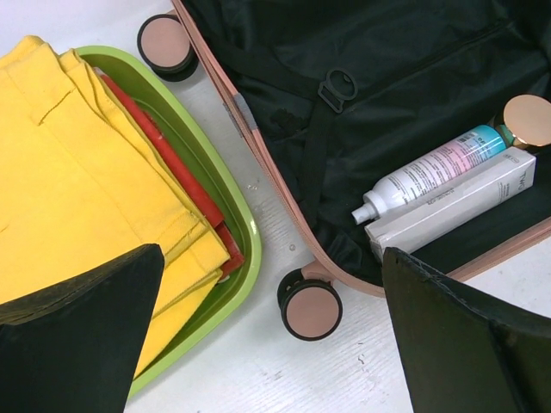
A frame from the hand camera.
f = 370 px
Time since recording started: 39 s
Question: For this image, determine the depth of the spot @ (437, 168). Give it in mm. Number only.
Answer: 345

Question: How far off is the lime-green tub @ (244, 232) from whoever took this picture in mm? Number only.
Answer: 325

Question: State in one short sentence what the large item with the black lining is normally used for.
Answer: It is used for carrying clothes and belongings when travelling.

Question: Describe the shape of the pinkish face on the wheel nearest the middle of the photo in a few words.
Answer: round, like a disc

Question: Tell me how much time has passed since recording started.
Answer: 39 s

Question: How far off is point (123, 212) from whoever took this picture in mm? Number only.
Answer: 301

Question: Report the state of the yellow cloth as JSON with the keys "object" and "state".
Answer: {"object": "yellow cloth", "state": "folded"}

